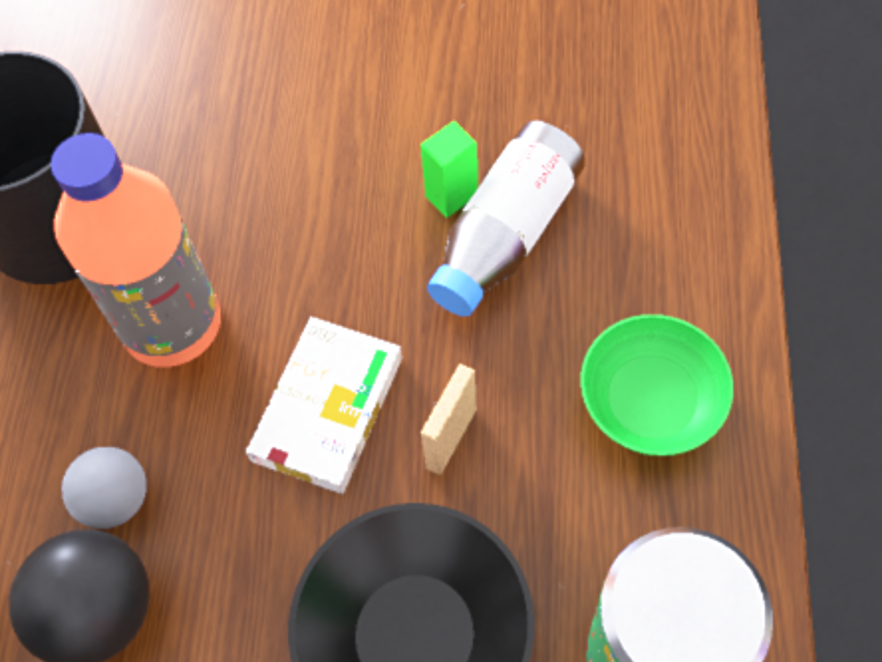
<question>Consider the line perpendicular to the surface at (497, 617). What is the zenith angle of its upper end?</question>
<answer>~44°.</answer>
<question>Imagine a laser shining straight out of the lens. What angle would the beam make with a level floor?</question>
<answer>~64°.</answer>
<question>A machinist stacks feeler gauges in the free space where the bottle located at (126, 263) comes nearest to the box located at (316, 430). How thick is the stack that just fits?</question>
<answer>~5.3 cm.</answer>
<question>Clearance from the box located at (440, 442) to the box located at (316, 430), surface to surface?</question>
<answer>~3.8 cm.</answer>
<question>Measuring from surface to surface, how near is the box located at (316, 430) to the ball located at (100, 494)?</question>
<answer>~5.4 cm.</answer>
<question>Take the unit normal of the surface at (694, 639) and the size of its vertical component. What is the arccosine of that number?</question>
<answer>~0°.</answer>
